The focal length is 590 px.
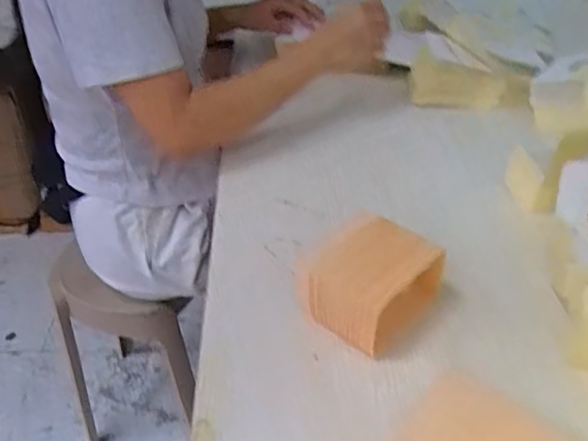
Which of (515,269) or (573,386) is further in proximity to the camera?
(515,269)

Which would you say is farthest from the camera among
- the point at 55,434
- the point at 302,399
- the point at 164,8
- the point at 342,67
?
the point at 55,434

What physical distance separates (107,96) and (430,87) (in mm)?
432

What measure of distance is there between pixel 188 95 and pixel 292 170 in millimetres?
156

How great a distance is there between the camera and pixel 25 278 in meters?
1.607

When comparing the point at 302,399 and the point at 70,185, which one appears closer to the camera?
the point at 302,399

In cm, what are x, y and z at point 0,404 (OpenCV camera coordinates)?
(-68.0, 42.7, 132.7)

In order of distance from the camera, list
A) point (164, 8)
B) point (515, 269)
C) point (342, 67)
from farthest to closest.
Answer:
1. point (342, 67)
2. point (164, 8)
3. point (515, 269)

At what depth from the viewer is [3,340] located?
57.76 inches

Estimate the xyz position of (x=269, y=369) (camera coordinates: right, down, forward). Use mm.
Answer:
(-21, 125, 498)

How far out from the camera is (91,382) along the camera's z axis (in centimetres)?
132.0

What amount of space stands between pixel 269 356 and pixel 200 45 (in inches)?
19.86

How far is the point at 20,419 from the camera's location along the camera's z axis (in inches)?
51.15

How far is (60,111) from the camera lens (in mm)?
818

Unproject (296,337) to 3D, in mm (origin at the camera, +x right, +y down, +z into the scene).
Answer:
(2, 102, 519)

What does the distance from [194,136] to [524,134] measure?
42.9cm

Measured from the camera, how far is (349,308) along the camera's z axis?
0.485 meters

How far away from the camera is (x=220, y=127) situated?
0.776m

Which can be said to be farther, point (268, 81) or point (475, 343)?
point (268, 81)

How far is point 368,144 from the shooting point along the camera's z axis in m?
0.722

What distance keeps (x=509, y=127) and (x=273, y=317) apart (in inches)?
17.85

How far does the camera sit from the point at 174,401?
4.262ft

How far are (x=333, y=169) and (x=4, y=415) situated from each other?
1062 mm
